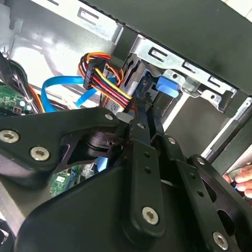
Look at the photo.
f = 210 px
The nearer to the camera, of the spot at pixel <203, 244> and the spot at pixel <237, 111>, is the spot at pixel <203, 244>.
distance from the spot at pixel <237, 111> to the spot at pixel <241, 190> is roughly 0.313 m
The distance separating the spot at pixel <152, 51> and the spot at pixel <73, 11> is roughly 0.052 m.
The z-distance from the camera to the spot at pixel <73, 11> is 0.117 m.
In this photo, of the spot at pixel <241, 97> and the spot at pixel <11, 57>, the more distant one is the spot at pixel <11, 57>.
As for the spot at pixel <241, 190> and the spot at pixel <152, 51>, the farther away is the spot at pixel <241, 190>.
